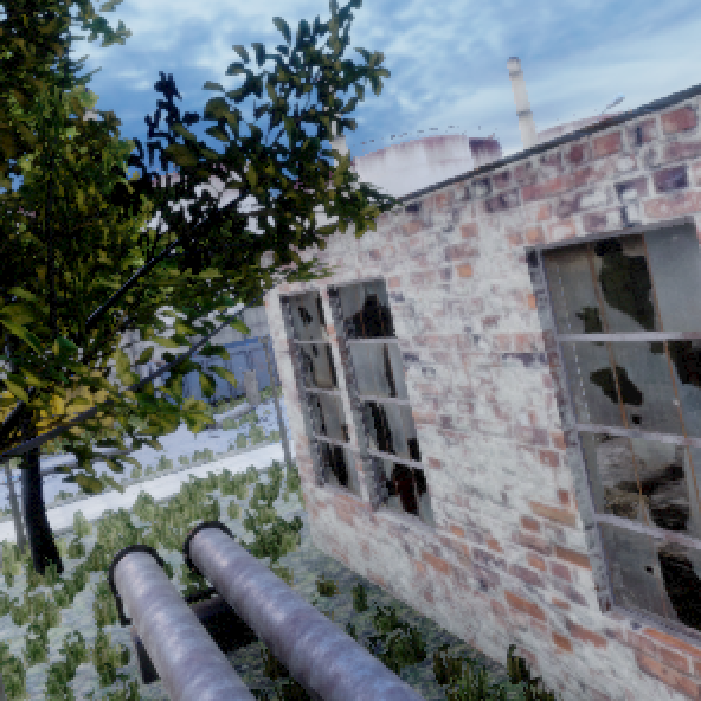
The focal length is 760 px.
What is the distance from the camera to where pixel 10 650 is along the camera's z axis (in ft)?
37.4

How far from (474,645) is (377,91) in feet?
21.5

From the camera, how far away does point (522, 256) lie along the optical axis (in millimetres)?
6530

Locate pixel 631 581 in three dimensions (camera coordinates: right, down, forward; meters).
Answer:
(3.33, 2.69, 9.56)

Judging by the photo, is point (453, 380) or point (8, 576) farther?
point (8, 576)

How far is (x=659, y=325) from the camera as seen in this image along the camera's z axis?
16610 mm

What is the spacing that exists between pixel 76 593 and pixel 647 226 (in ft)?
37.2

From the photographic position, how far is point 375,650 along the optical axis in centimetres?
934

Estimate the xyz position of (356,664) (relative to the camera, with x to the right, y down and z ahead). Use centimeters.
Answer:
(3, 246, 638)

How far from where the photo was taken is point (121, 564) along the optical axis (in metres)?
10.2

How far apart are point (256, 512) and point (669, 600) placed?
8.82 meters

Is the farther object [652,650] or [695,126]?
[652,650]

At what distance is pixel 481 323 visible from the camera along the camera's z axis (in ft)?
24.0

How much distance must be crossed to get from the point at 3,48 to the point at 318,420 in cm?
770

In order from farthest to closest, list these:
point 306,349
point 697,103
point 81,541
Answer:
point 81,541
point 306,349
point 697,103

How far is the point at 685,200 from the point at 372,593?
7.58 m

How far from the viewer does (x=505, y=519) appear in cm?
776

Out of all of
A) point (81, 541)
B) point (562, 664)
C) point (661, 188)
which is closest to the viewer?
point (661, 188)

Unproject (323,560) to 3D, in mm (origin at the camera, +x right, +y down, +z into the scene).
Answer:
(-462, 3260, 12521)

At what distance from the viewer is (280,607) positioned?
7.78 m

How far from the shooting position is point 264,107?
5.22m

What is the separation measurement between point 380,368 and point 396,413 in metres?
0.85

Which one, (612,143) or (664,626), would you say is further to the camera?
(664,626)
